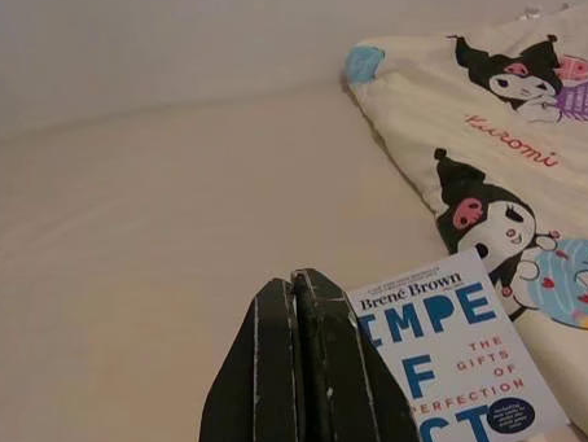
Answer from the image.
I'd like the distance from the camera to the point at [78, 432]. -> 448 mm.
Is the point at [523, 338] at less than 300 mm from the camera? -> Nope.
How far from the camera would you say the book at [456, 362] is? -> 449 mm.
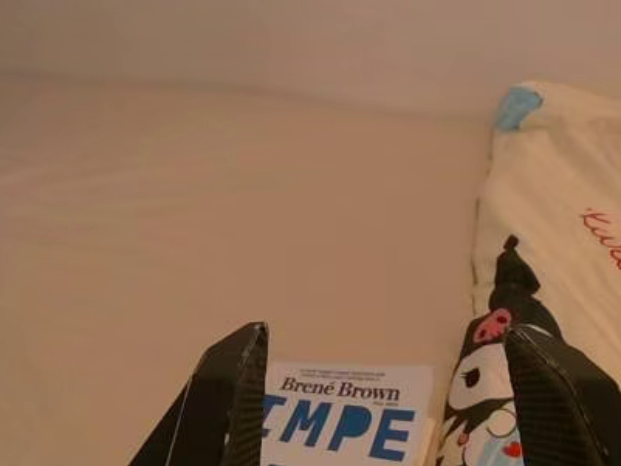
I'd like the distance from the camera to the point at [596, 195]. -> 664 mm.
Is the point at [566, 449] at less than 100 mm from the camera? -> Yep.
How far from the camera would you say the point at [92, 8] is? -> 968 mm.
